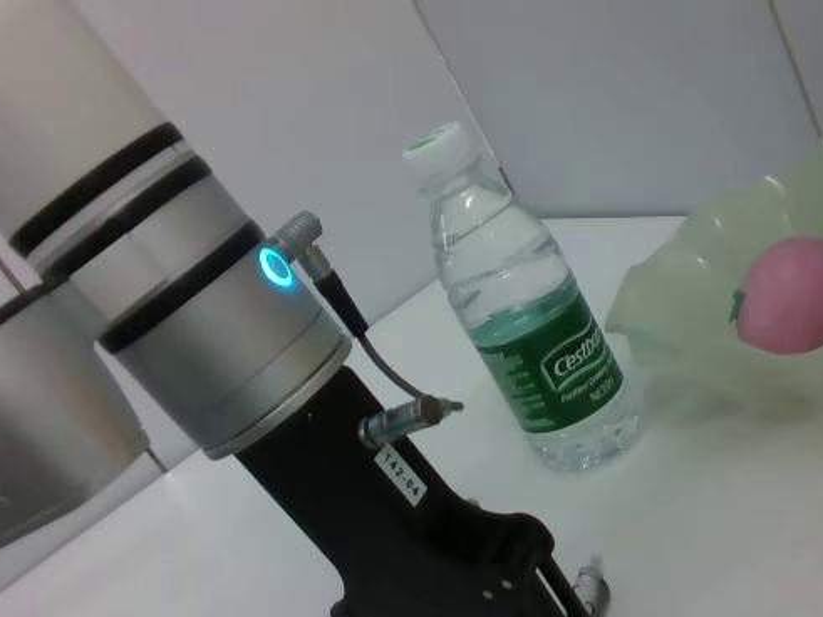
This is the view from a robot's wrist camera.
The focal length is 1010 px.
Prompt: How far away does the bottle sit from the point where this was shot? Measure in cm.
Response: 47.8 cm

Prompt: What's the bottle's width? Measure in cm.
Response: 5.9 cm

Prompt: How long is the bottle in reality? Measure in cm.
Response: 18.1 cm

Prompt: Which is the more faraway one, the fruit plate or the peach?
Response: The fruit plate

